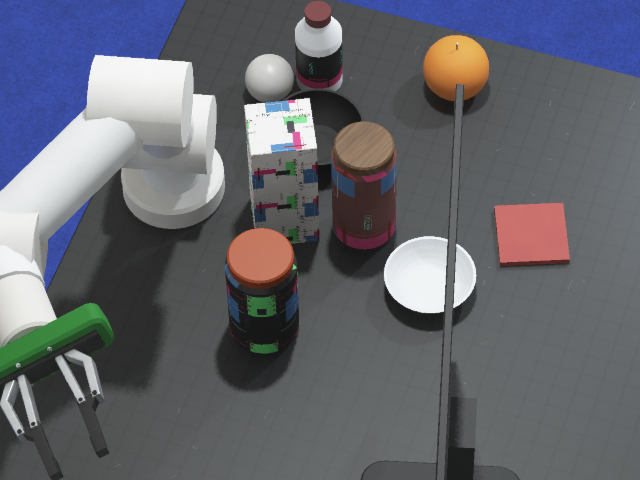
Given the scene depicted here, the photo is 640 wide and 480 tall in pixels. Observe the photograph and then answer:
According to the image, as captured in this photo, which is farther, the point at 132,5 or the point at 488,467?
the point at 132,5

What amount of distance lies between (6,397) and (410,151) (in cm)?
68.6

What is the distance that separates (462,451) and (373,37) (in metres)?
0.78

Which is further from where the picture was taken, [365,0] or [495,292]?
[365,0]

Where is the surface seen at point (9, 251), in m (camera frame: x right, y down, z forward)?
(-0.308, 0.011, 2.601)

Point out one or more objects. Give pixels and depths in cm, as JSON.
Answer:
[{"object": "bottle", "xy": [318, 49], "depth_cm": 299.3}, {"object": "box", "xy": [283, 168], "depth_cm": 282.7}]

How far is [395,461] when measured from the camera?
2774mm

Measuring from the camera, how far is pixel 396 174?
287.5 cm

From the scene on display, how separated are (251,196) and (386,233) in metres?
0.16

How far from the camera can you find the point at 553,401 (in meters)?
2.82

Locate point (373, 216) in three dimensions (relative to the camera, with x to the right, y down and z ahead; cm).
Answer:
(5.9, -2.6, 288.4)

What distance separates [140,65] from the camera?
8.690 ft

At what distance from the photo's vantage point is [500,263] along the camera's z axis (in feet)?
9.58

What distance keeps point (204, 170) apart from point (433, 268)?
0.911 feet

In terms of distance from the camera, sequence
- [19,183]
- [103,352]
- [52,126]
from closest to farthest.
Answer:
[19,183], [103,352], [52,126]

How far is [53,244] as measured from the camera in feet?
13.30

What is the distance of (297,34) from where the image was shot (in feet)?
9.85

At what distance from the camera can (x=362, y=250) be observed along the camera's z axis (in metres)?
2.94
